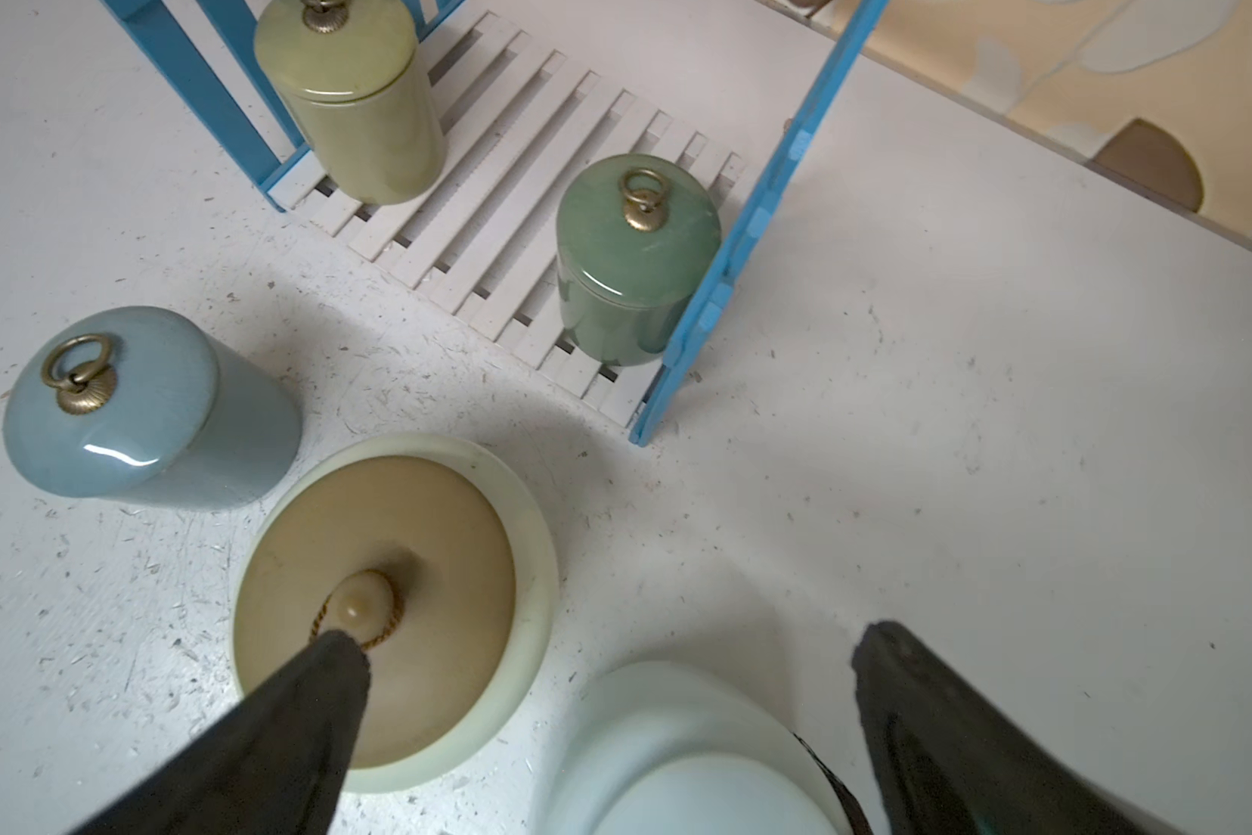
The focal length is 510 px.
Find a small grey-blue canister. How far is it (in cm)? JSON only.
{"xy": [144, 417], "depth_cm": 21.0}
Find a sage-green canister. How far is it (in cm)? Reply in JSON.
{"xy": [336, 45], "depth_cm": 25.4}
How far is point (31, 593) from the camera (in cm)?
26.4
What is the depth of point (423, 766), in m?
0.180
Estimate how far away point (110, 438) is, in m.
0.207
